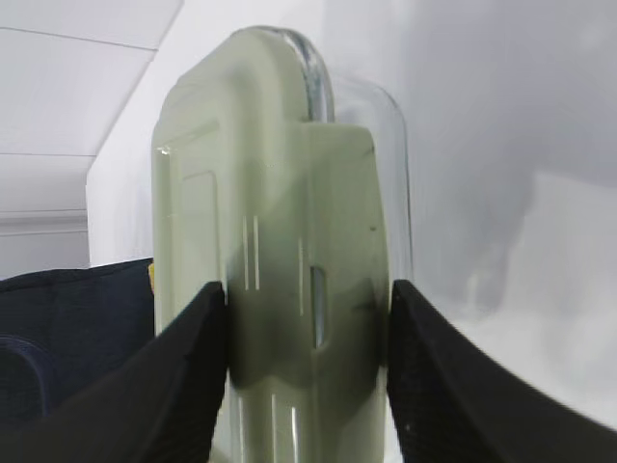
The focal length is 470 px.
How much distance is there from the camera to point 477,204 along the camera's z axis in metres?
0.179

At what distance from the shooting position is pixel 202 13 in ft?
1.324

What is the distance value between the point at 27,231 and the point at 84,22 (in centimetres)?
89.7

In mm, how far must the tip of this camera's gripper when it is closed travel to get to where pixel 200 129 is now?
61

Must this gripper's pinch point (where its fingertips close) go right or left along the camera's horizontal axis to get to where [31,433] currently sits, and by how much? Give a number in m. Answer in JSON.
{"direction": "left", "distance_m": 0.035}

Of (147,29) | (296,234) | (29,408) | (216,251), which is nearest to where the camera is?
(296,234)

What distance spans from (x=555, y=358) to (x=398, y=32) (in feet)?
0.475

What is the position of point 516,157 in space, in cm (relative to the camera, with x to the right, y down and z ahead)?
(7.1, -2.0, 16.5)

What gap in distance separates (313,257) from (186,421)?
3.9cm

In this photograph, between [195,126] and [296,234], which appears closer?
[296,234]

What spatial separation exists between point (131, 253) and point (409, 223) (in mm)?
529

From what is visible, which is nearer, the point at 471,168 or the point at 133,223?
the point at 471,168

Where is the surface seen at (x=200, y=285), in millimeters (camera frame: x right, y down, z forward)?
(-35, 22, 148)

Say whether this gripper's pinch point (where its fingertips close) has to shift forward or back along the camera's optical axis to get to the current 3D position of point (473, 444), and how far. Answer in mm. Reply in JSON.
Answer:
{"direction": "back", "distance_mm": 60}

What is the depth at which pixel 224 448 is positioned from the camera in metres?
0.120

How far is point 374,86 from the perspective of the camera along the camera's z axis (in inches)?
8.81

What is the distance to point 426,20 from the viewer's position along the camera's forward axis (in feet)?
0.646

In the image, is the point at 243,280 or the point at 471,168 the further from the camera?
the point at 471,168

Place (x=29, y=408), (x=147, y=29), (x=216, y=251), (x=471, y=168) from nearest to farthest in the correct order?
(x=216, y=251), (x=471, y=168), (x=29, y=408), (x=147, y=29)

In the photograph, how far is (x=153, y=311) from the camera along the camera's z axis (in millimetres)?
433

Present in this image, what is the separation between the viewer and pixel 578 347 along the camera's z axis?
14.8cm

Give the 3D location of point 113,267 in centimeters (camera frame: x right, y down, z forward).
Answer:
(-18.9, 5.1, 45.6)

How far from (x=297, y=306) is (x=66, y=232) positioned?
125.8cm

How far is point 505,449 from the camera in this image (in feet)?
0.186

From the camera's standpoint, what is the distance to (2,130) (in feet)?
2.156

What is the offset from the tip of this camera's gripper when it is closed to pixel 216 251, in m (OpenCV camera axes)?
(-0.025, -0.015, 0.012)

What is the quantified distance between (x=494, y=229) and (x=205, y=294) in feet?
0.371
